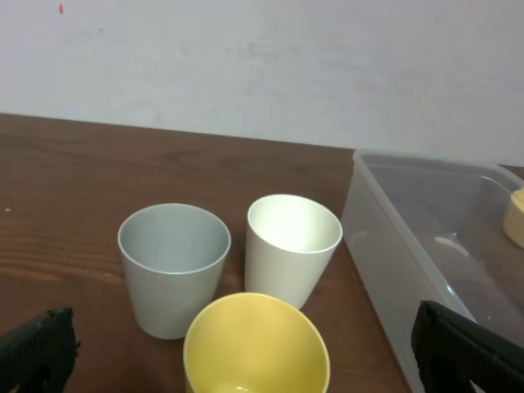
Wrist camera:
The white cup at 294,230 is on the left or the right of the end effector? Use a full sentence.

In the photo, the white cup at 294,230 is found to the right of the gripper.

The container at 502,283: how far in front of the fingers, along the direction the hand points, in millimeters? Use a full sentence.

Projected onto the approach axis, the distance from the fingertips to the container at 502,283 comes to 219 mm.

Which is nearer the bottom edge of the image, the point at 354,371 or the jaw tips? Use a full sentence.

The point at 354,371 is nearer the bottom of the image than the jaw tips.

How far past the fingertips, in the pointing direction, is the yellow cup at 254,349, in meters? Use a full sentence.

Only counting the approach direction, the yellow cup at 254,349 is forward of the fingertip plane by 0.090 m.

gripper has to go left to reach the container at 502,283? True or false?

False.

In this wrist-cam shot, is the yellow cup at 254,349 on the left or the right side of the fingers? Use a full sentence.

In the photo, the yellow cup at 254,349 is found to the right of the gripper.

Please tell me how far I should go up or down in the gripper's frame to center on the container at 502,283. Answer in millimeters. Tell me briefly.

You'd move 169 mm down.

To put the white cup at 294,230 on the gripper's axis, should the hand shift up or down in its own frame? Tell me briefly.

The gripper should go down.

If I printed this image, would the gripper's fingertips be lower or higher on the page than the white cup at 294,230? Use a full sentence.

The gripper's fingertips are lower in the image.

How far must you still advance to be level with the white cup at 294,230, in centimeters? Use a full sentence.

The axial distance from the jaws to the white cup at 294,230 is 20.5 cm.

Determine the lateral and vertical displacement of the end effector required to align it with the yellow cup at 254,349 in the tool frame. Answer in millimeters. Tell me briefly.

You'd move 12 mm right and 115 mm down.

